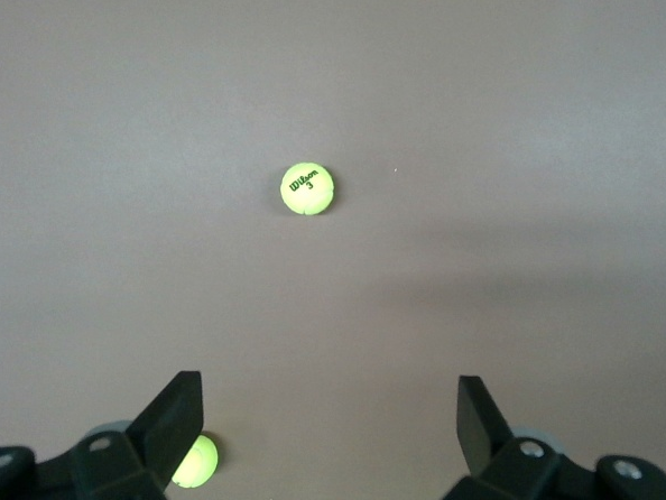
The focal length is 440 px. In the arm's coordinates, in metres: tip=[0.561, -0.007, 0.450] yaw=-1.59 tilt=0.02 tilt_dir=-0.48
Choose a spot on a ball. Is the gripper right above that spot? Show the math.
Ball: pixel (307, 185)
Where the gripper would land: (348, 257)
Gap right in the picture ≈ -0.048 m
Gap up in the picture ≈ 0.100 m
Picture right, in the arm's axes = (cos(yaw), sin(yaw)) = (cos(-1.59), sin(-1.59)) = (-0.019, -1.000)
Picture up, in the arm's axes = (-sin(yaw), cos(yaw)) = (1.000, -0.019)
Move = gap right · picture right + gap up · picture up = -0.048 · (-0.019, -1.000) + 0.100 · (1.000, -0.019) = (0.101, 0.046) m
Goal = tip + move = (0.561, -0.007) + (0.101, 0.046) = (0.662, 0.039) m
Length of the move = √(0.101² + 0.046²) = 0.111 m
Lined up (within 0.02 m)? 0.111 ≥ 0.02, so no
